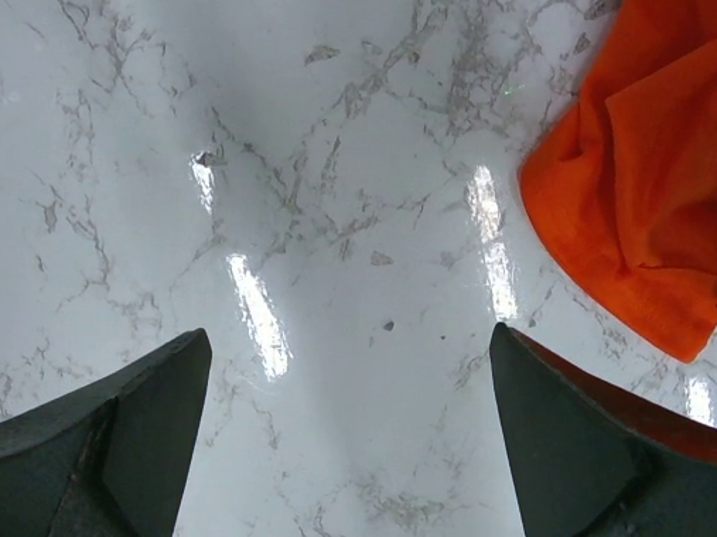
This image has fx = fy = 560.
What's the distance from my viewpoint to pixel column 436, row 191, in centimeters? Roughly 24.9 cm.
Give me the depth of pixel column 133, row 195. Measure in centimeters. 23.3 cm or so.
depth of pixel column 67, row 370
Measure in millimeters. I'd say 252 mm.
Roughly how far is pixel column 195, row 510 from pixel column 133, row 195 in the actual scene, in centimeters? Best guess: 16.3 cm.
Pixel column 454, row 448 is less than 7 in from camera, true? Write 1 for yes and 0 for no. 0
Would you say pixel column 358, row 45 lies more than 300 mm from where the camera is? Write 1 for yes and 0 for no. 0
